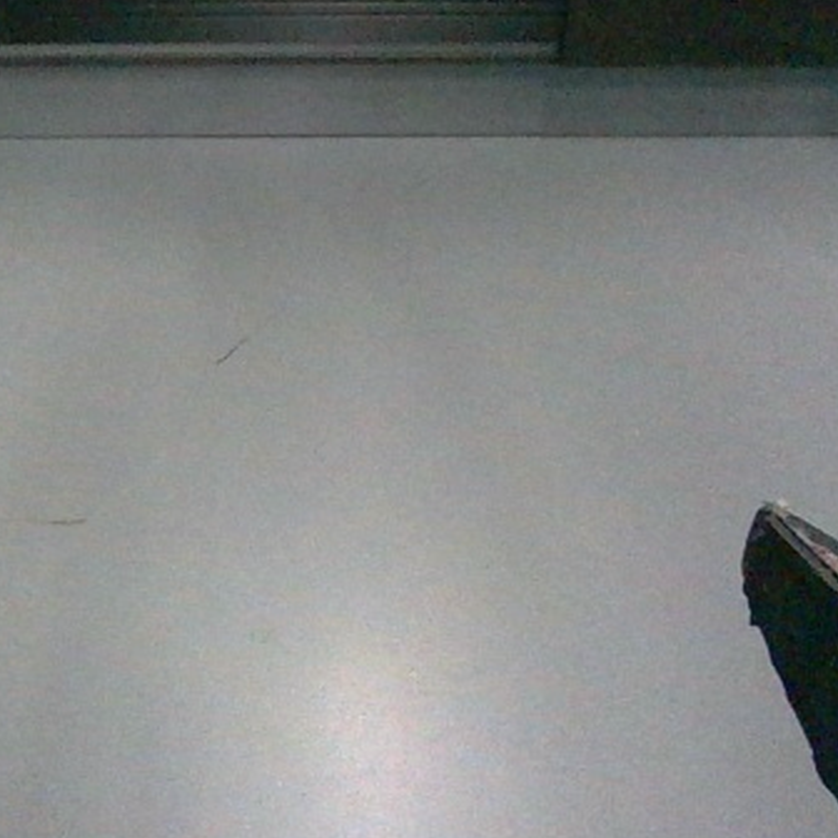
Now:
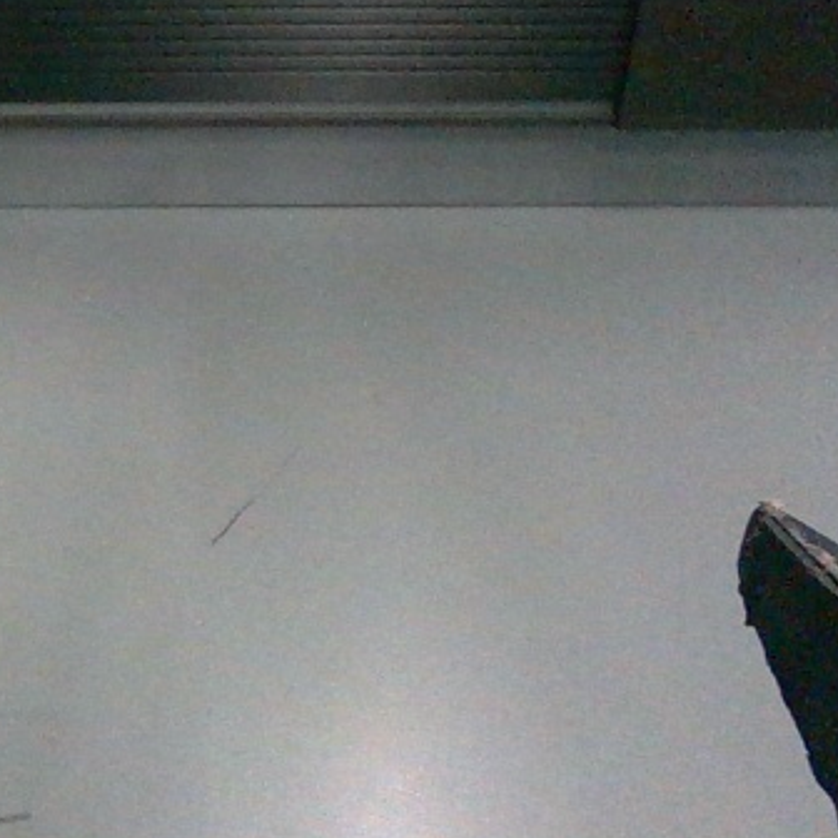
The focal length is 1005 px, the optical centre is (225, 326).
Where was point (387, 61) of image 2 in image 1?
[364, 8]
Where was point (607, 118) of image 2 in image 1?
[551, 57]
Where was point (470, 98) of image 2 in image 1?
[435, 40]
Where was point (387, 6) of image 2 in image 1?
out of view
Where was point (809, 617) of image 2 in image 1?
on the gripper
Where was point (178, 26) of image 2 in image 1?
out of view
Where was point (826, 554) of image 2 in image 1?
on the gripper
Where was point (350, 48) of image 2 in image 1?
out of view
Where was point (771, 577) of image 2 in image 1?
on the gripper
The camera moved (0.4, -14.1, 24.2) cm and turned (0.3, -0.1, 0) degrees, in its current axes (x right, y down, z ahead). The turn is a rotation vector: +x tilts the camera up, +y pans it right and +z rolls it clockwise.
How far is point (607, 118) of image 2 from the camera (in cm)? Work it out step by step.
In image 1: (551, 57)
Lens distortion: small
Without the rotation = (551, 57) rotated by (-0.3, 0.1, 0) degrees = (552, 62)
Disparity in y = 62 - 118 = -56 px
Pixels from centre = 62 - 326 = -264 px
Depth = (focal length × move down - pixels from centre × move ahead) / disparity = (1005 × (-14.1) - (-264) × 24.2) / (-56) = (-14170.5 - (-6388.8)) / (-56) = -7781.7 / (-56) = 139.0 cm
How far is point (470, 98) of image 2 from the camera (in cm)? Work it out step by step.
In image 1: (435, 40)
Lens distortion: small
Without the rotation = (435, 40) rotated by (-0.3, 0.1, 0) degrees = (437, 46)
Disparity in y = 46 - 98 = -52 px
Pixels from centre = 46 - 326 = -280 px
Depth = (focal length × move down - pixels from centre × move ahead) / disparity = (1005 × (-14.1) - (-280) × 24.2) / (-52) = (-14170.5 - (-6776)) / (-52) = -7394.5 / (-52) = 142.2 cm
